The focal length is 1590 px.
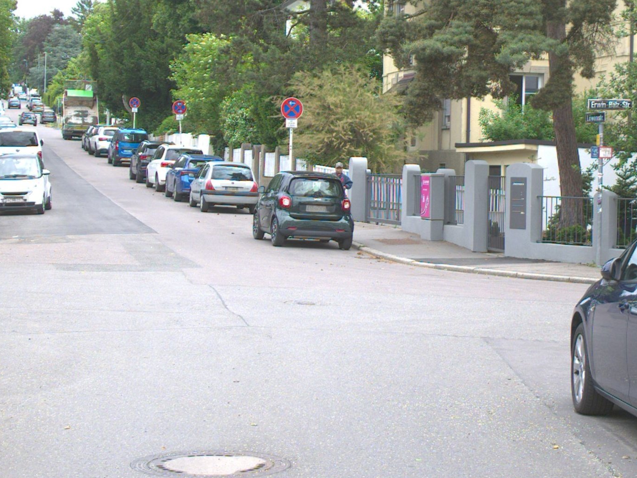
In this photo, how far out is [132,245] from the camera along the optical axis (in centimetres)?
3039

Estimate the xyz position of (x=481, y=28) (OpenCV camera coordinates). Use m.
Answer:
(3.12, -3.99, 30.23)

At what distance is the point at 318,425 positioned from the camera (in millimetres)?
10049

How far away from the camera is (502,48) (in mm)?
30246

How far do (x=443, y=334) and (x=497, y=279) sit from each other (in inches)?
395

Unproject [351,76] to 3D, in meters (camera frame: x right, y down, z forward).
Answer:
(0.99, -4.86, 47.70)

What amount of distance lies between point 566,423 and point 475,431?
955 millimetres

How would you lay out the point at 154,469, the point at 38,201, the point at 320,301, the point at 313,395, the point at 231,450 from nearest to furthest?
1. the point at 154,469
2. the point at 231,450
3. the point at 313,395
4. the point at 320,301
5. the point at 38,201

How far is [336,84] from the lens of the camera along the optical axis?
4751 centimetres

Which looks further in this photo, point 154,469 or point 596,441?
point 596,441

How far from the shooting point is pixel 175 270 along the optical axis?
78.9ft

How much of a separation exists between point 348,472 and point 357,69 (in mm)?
40257

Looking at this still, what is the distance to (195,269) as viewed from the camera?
2434 cm

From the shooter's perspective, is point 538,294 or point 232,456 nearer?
point 232,456

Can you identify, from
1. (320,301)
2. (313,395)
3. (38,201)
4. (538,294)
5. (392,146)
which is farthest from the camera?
(392,146)

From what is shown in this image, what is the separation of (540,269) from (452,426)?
17.4 meters

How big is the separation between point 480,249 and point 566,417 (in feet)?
69.0

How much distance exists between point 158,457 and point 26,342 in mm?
5251

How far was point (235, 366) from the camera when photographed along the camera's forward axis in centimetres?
1285

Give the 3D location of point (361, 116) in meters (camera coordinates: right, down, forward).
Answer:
(1.29, -3.68, 47.79)

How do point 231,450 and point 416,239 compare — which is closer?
point 231,450

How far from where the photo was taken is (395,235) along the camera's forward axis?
35776mm

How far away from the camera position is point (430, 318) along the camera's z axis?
17.8 m
